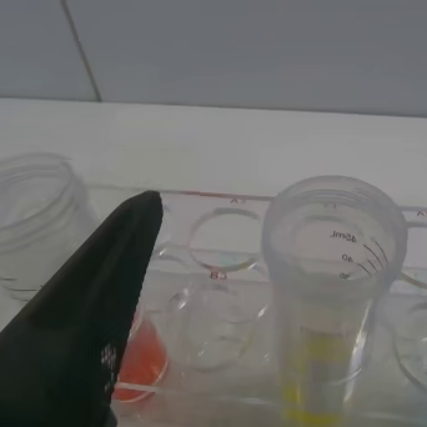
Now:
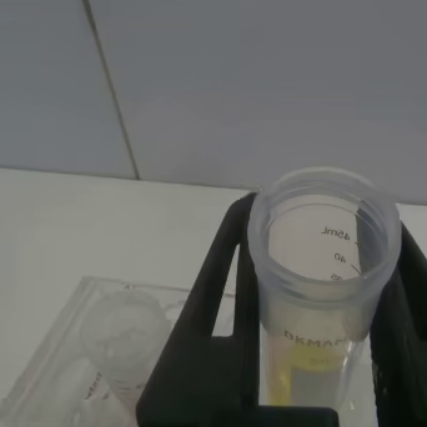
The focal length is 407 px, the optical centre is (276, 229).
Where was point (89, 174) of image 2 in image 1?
[42, 96]
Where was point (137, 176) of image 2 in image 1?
[98, 97]
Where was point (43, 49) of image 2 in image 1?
out of view
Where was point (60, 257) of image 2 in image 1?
[7, 187]
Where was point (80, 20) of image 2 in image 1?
out of view
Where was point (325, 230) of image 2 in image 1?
moved
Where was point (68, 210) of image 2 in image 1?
[17, 136]
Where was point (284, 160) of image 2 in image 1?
[268, 66]
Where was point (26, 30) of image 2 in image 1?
out of view
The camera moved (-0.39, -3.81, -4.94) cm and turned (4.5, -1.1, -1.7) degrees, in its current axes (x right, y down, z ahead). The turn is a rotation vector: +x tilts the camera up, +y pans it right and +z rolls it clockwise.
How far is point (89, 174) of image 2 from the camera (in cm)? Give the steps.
Same point in image 1: (42, 96)
Lens distortion: small
Corrected for the turn = (42, 96) rotated by (-4.5, 1.1, 1.7) degrees = (61, 125)
Disparity in y = 125 - 174 = -49 px
Pixels from centre = 125 - 229 = -104 px
Depth = (focal length * move down - pixels from centre * move ahead) / disparity = (407 * (-3.81) - (-104) * (-4.94)) / (-49) = (-1550.67 - 513.76) / (-49) = -2064.43 / (-49) = 42.1 cm
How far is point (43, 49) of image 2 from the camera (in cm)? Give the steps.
Same point in image 1: out of view, so can't triangulate
Estimated depth ≈ 33.5 cm
